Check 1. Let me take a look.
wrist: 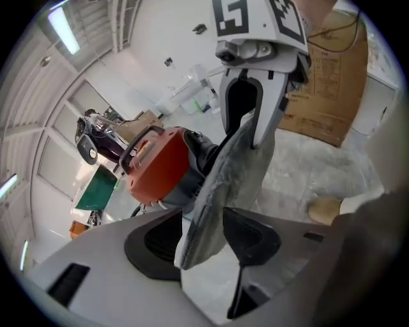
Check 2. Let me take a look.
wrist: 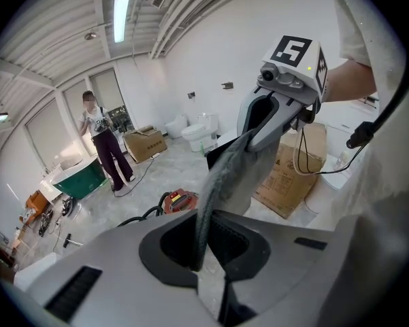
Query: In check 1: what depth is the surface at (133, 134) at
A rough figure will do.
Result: 1.6 meters
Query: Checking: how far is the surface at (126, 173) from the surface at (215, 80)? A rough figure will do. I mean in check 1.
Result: 0.8 meters
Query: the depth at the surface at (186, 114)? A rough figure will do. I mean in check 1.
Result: 1.6 meters
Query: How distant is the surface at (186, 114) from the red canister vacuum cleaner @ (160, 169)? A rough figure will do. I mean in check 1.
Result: 1.7 meters
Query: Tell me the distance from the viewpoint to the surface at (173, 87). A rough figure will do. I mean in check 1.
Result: 2.1 meters
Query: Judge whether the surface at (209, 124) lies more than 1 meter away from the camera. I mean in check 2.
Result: Yes
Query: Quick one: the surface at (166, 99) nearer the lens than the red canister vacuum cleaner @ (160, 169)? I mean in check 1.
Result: No
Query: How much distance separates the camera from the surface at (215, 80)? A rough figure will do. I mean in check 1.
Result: 0.6 meters
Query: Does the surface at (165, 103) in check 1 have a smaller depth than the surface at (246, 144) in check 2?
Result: No
